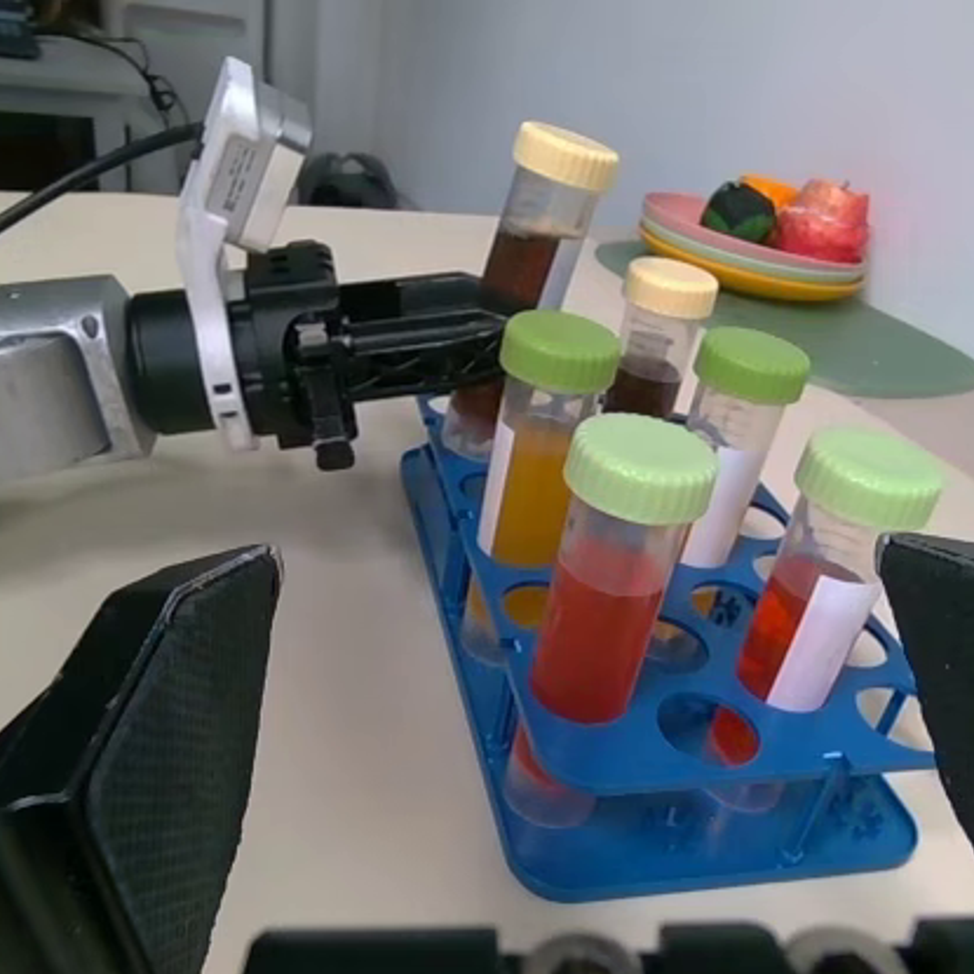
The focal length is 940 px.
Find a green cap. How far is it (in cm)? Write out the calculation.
Pixel: (637, 468)
Endpoints: (572, 449), (712, 489)
Size in pixels = sqrt((712 - 572)^2 + (489 - 449)^2) = 146 px
True size: about 3.1 cm
Distance from the camera = focal length * true size / size in pixels = 940 * 3.1 / 146 = 20.0 cm
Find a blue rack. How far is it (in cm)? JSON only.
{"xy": [658, 834], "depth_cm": 25.5}
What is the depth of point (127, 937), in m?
0.07
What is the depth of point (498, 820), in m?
0.26
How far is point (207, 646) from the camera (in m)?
0.08
